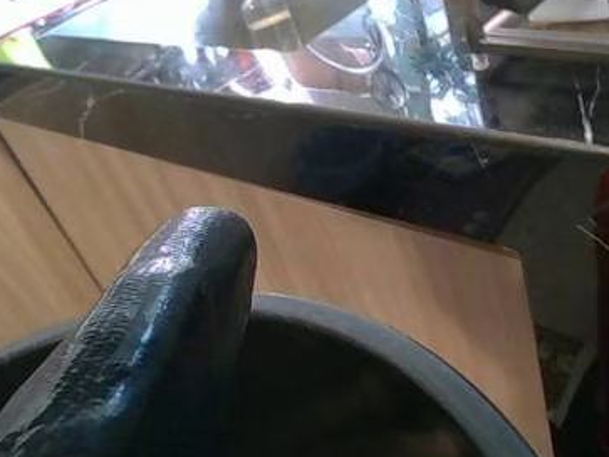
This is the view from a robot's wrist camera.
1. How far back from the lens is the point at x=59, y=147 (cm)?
107.0
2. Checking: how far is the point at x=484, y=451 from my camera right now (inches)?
6.3
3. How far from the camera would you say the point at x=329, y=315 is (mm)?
204
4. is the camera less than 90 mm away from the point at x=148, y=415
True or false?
true
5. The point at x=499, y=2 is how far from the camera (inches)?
14.2
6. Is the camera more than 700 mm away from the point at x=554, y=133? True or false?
false
